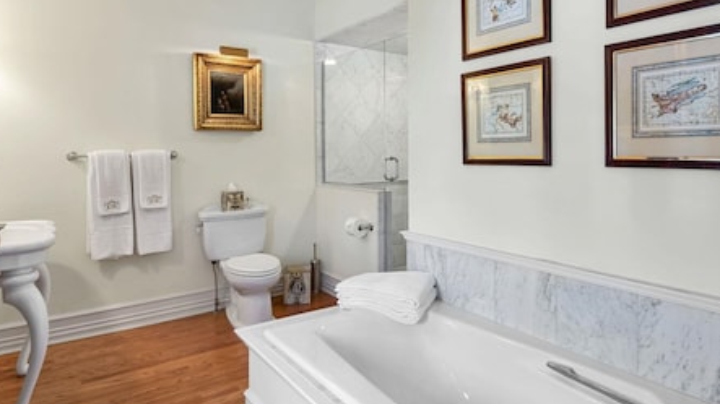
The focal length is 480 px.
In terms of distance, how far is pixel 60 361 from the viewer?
2.70 meters

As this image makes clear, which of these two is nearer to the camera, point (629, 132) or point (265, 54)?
point (629, 132)

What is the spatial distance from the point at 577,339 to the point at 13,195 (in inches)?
118

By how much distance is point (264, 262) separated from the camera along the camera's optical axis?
3.10 m

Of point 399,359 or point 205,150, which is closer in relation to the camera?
point 399,359

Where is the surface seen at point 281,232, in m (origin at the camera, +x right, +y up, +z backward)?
(-0.60, -0.24, -3.78)

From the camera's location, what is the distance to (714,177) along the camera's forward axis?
1350mm

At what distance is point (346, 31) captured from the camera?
11.7ft

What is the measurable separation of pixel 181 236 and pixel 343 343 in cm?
178

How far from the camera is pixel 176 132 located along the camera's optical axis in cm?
327

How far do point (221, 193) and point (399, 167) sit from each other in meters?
1.40

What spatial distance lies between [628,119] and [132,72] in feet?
9.29

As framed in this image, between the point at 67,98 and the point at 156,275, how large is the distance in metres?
1.23

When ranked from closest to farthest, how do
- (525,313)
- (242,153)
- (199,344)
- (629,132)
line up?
1. (629,132)
2. (525,313)
3. (199,344)
4. (242,153)

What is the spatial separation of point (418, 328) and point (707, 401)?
1.05 m

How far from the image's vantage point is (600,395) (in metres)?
1.51

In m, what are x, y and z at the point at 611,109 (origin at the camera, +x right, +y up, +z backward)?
(0.83, 0.30, -1.58)

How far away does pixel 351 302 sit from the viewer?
7.36ft

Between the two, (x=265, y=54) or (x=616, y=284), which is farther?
(x=265, y=54)

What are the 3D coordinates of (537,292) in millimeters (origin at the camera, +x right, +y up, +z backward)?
(679, -348, -1844)

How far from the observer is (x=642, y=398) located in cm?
144

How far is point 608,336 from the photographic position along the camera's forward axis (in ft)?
5.33

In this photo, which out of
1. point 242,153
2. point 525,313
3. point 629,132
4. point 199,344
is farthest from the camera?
point 242,153
